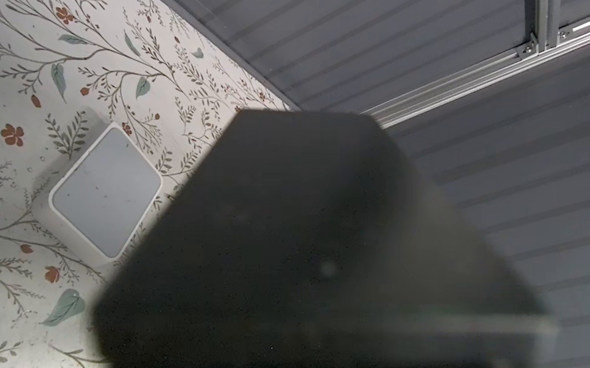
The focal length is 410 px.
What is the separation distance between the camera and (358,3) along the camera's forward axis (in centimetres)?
63.8

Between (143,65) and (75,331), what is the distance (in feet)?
0.889

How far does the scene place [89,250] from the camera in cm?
31.6

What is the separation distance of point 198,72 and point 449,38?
45.9cm

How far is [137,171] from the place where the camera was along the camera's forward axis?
0.374 meters

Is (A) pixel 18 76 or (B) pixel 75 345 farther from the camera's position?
(A) pixel 18 76

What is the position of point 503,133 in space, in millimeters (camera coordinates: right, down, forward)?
(401, -90, 787)

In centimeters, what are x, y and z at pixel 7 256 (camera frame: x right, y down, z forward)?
(-19.5, 4.7, 27.9)

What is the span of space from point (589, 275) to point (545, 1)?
1.374 ft

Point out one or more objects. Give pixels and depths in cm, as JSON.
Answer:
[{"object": "white square box", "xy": [104, 190], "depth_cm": 33.7}]

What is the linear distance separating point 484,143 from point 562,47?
20.6 cm

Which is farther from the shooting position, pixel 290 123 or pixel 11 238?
pixel 11 238

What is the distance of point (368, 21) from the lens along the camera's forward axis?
0.674 metres

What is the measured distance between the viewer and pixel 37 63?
0.344 m

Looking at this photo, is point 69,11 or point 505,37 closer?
point 69,11

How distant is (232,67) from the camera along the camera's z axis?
63.2cm

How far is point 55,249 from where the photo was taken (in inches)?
12.22

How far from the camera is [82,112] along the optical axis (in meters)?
0.368
